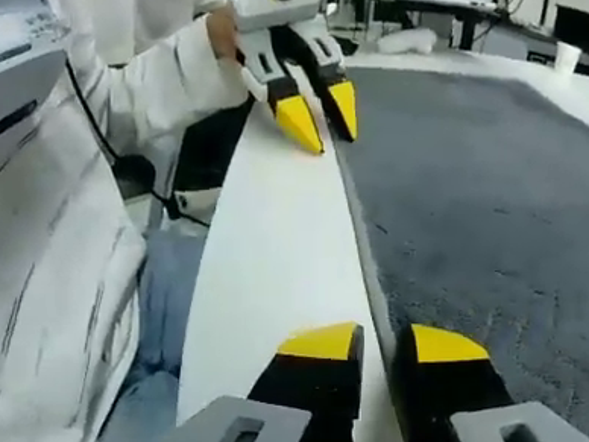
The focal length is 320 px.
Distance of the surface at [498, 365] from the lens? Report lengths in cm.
9.9
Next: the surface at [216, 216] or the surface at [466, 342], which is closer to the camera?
surface at [466, 342]
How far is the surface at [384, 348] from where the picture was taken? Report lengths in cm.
11.5
